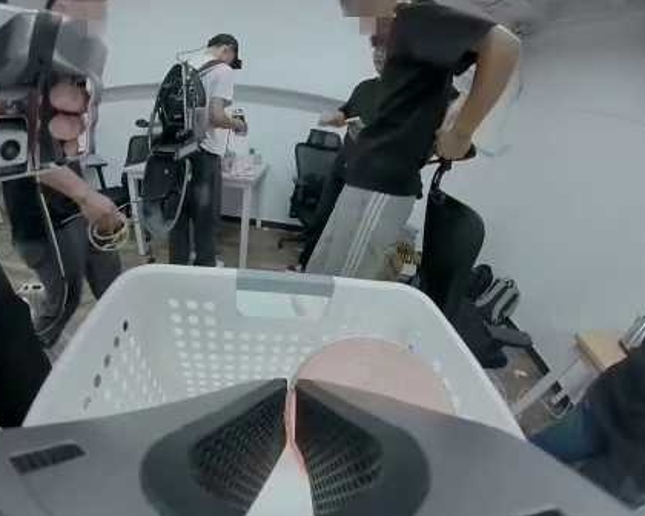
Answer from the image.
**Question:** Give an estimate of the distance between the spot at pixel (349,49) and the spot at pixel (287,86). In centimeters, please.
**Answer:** 67.8 centimeters.

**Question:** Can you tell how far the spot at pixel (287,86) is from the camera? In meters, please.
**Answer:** 1.870 meters.

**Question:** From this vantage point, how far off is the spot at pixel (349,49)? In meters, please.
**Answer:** 1.752 meters.

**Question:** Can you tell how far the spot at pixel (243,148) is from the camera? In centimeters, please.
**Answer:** 215.3 centimeters.

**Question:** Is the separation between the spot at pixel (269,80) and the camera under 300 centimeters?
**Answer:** Yes.

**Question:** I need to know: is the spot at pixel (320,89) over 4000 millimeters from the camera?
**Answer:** No.

